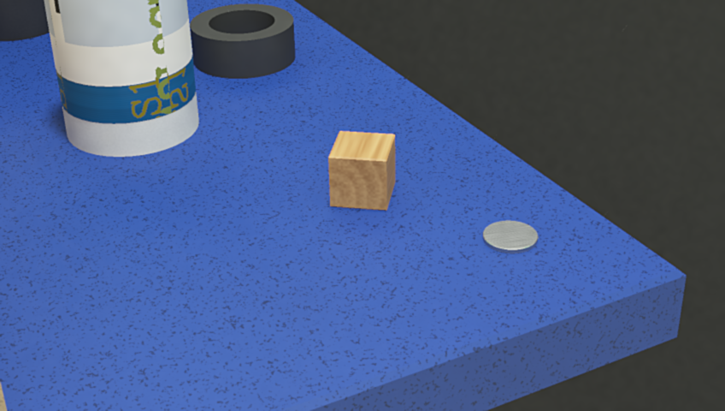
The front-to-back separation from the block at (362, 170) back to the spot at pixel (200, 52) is 11.9 cm.
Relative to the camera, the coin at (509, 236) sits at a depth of 39.8 cm.
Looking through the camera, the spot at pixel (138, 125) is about 45.5 cm away.
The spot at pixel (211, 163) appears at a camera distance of 45.5 cm.
